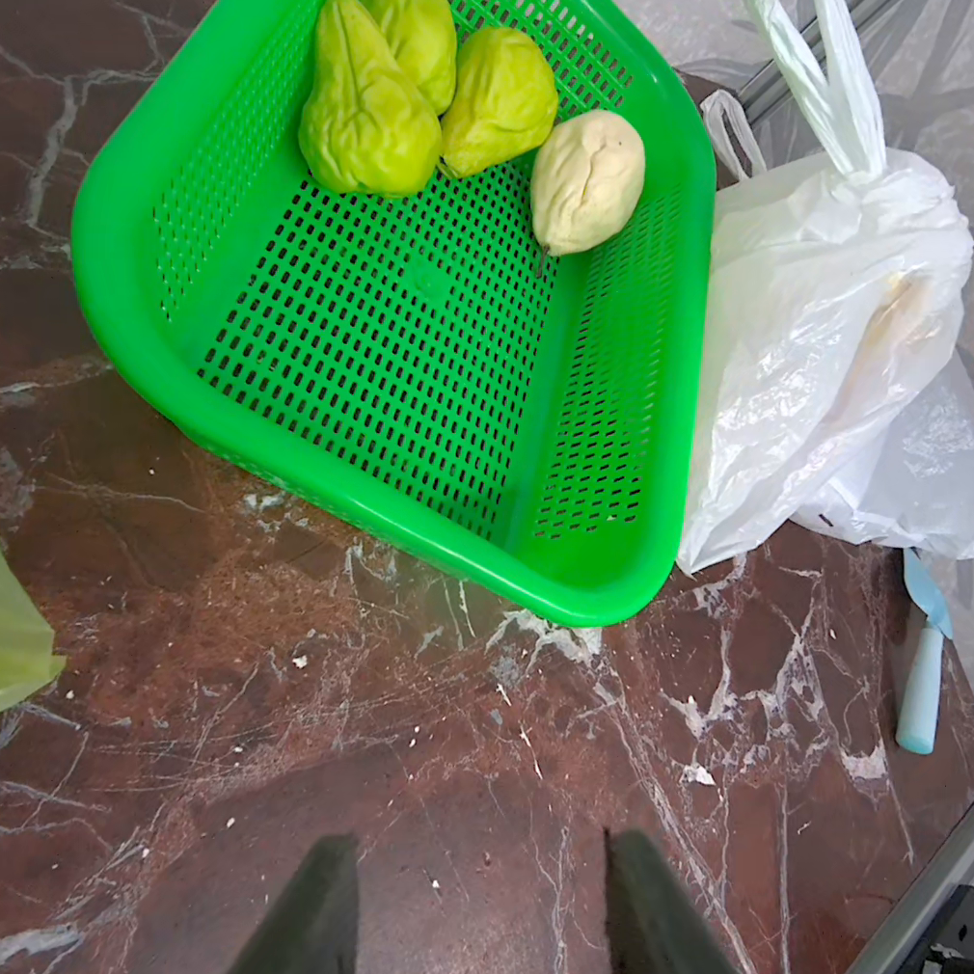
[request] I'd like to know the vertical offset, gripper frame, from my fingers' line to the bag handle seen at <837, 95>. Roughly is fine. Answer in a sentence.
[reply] Aligning the fingers with the bag handle seen at <837, 95>, as seen in the wrist camera, takes a vertical move of 11 cm up.
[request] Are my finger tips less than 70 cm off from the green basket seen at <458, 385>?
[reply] Yep.
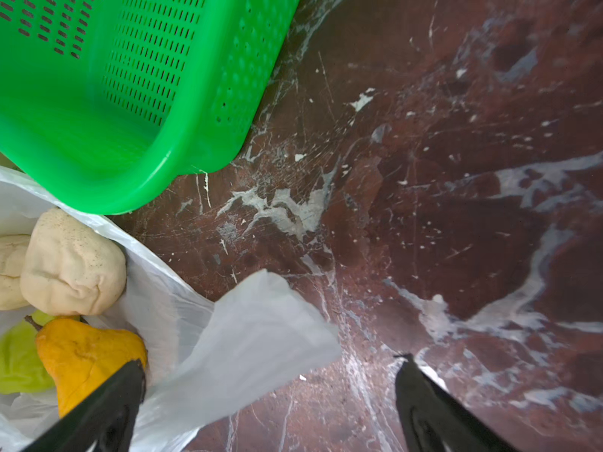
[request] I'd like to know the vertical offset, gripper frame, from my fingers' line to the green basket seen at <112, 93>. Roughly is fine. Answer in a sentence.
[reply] Aligning the fingers with the green basket, as seen in the wrist camera, takes a vertical move of 9 cm up.
